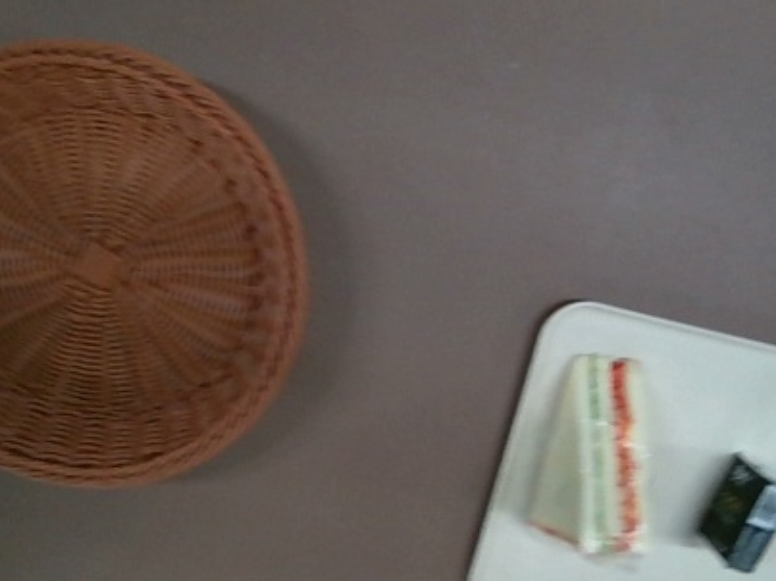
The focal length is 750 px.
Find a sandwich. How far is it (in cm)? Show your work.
Pixel: (605, 453)
Edges: (586, 354), (586, 553)
Size in the image = 553 - 354 = 199 px
Physical size ≈ 14.6 cm
Depth = focal length × physical size / size in the image = 750 × 14.6 / 199 = 55.0 cm
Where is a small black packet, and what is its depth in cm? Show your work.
Pixel: (746, 512)
Edges: (720, 556), (765, 477)
Size in the image = √((765 - 720)² + (556 - 477)²) = 91 px
Physical size ≈ 6.8 cm
Depth = focal length × physical size / size in the image = 750 × 6.8 / 91 = 56.0 cm
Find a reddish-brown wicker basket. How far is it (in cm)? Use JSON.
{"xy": [77, 254], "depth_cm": 52.4}
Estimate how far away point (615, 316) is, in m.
0.555
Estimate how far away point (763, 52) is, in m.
0.526
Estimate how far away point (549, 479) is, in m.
0.577
